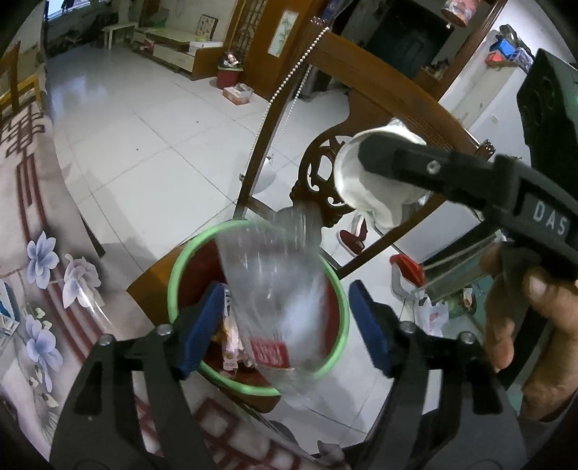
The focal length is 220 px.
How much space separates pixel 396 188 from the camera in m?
0.097

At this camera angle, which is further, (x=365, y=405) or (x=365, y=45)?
(x=365, y=45)

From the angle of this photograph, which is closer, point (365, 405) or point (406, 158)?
point (406, 158)

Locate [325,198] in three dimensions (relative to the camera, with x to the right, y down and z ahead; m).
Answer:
(0.085, -0.064, 0.491)

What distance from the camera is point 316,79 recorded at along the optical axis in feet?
7.046

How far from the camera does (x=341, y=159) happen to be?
11.0 centimetres

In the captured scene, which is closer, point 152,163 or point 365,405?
point 365,405

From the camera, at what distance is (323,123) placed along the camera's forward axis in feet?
6.825

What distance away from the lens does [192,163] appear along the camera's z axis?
123.2 cm

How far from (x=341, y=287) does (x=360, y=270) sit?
38.71 inches

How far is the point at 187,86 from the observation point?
1.712m

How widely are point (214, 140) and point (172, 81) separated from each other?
114.3 cm

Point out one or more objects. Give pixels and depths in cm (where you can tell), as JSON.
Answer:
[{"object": "clear plastic bottle", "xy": [275, 289]}, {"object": "cup", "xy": [365, 183], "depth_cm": 10.6}, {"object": "wooden chair seat", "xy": [148, 289], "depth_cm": 43.9}]

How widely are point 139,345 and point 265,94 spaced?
229.8 cm

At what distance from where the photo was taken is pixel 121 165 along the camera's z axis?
3.371 ft

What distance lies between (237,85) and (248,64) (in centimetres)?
29.0

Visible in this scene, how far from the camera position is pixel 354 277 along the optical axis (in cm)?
118.8

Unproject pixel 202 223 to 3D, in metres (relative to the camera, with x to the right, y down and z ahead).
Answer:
(-0.421, -0.015, 1.054)
